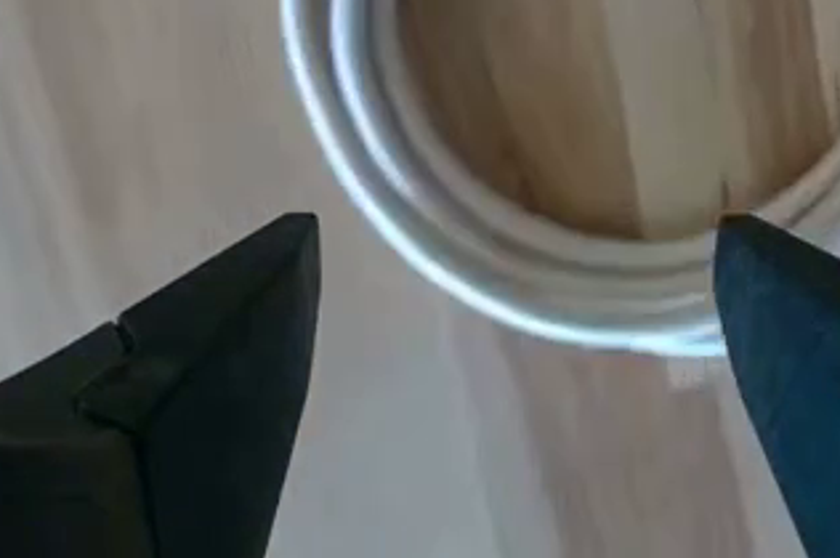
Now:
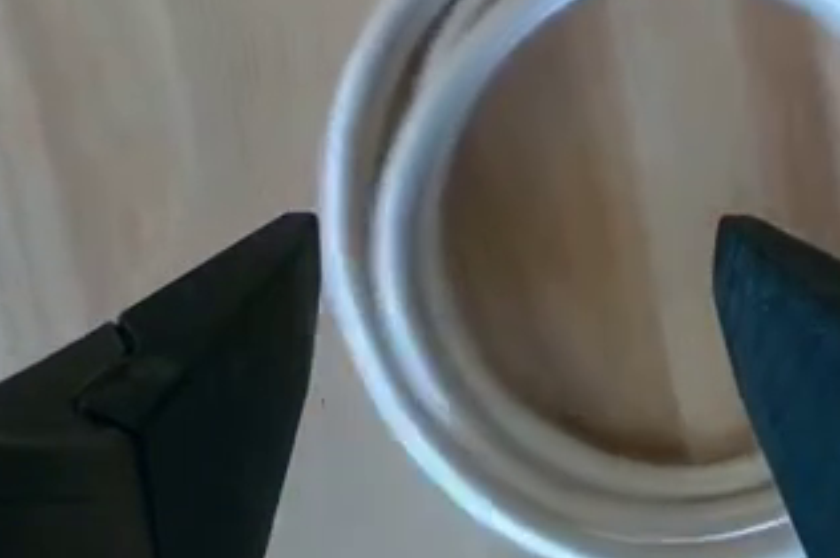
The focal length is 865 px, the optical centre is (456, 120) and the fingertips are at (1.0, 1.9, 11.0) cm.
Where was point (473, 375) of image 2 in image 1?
[431, 154]
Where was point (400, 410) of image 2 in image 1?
[355, 178]
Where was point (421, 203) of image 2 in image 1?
out of view
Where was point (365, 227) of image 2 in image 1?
[322, 5]
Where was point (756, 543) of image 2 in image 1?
[696, 311]
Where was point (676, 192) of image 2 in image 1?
out of view
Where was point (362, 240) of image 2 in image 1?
[321, 17]
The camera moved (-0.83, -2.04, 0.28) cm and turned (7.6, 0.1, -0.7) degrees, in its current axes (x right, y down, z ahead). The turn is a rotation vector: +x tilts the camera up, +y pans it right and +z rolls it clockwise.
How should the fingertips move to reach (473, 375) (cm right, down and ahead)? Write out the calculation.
In image 1: (431, 154)
Lens distortion: small
With the camera's turn undone = (431, 154) rotated by (-7.6, -0.1, 0.7) degrees = (428, 270)
Shift in y = 270 - 375 = -105 px
Pixels from centre = 270 - 120 = 150 px
Depth = (focal length · move down - pixels from centre · move ahead) / shift = (865 · (-2.04) - 150 · 0.28) / (-105) = (-1764.6 - 42) / (-105) = -1806.6 / (-105) = 17.2 cm
Right of the camera = (x - centre x) · depth / focal length = (473 - 456) · 17.2 / 865 = 0.3 cm
Down from the camera = (y - centre y) · depth / focal length = (375 - 120) · 17.2 / 865 = 5.1 cm
Offset = (right, down, depth) - fingertips = (0.3, 5.1, 17.2) - (1.0, 1.9, 11.0) = (-0.7, 3.2, 6.2) cm
Would the fingertips close on that exact spot? no
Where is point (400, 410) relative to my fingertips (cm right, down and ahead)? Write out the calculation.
In image 1: (355, 178)
Lens distortion: small
With the camera's turn undone = (355, 178) rotated by (-7.6, -0.1, 0.7) degrees = (350, 294)
Shift in y = 294 - 410 = -116 px
Pixels from centre = 294 - 120 = 174 px
Depth = (focal length · move down - pixels from centre · move ahead) / shift = (865 · (-2.04) - 174 · 0.28) / (-116) = (-1764.6 - 48.72) / (-116) = -1813.32 / (-116) = 15.6 cm
Right of the camera = (x - centre x) · depth / focal length = (400 - 456) · 15.6 / 865 = -1.0 cm
Down from the camera = (y - centre y) · depth / focal length = (410 - 120) · 15.6 / 865 = 5.2 cm
Offset = (right, down, depth) - fingertips = (-1.0, 5.2, 15.6) - (1.0, 1.9, 11.0) = (-2.0, 3.3, 4.6) cm
Would the fingertips close on that exact spot? no
